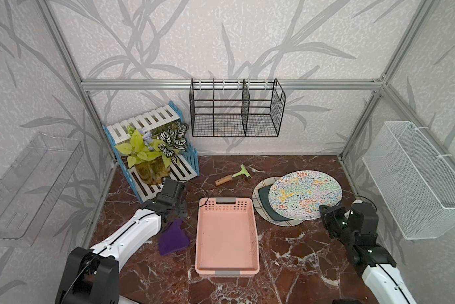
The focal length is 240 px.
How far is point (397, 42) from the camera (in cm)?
86.2
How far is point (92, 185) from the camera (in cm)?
109.2
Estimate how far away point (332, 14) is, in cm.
80.1
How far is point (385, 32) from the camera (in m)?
0.84
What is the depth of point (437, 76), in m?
0.75
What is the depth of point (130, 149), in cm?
89.2
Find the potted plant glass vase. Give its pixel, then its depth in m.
(151, 152), 0.932 m
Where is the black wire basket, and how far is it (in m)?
(217, 108), 1.070 m
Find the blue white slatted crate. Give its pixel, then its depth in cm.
(115, 132), 92.7 cm
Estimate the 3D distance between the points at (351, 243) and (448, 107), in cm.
52.0
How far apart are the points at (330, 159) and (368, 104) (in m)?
0.30
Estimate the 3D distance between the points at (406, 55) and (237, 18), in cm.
61.4
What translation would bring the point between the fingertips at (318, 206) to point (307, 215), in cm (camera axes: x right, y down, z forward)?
-4.3, 2.7, -1.5
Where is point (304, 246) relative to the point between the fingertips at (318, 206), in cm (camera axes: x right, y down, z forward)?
-1.1, 16.4, 10.4
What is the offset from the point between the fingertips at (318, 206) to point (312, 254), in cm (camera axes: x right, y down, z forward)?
1.2, 19.0, 8.8
